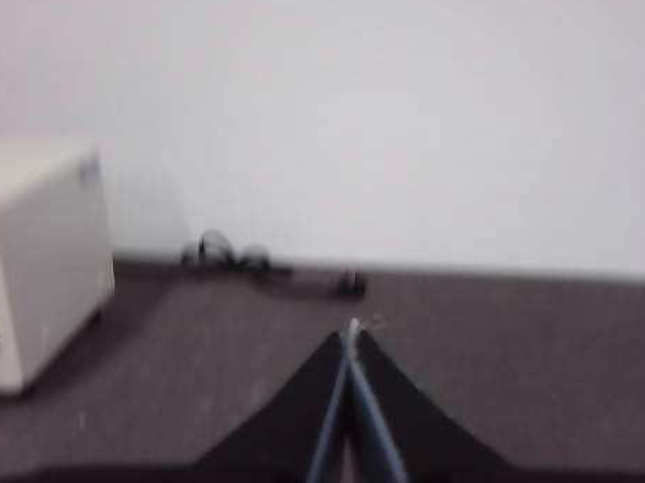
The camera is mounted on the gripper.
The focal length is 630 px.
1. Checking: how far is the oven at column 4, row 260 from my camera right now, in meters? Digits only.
0.526
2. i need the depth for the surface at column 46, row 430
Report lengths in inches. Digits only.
21.8
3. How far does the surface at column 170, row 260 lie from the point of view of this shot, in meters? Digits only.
0.890
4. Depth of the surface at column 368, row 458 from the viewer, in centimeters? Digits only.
10.1
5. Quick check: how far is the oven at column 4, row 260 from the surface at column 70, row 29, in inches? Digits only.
15.2
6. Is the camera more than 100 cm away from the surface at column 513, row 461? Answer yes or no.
no
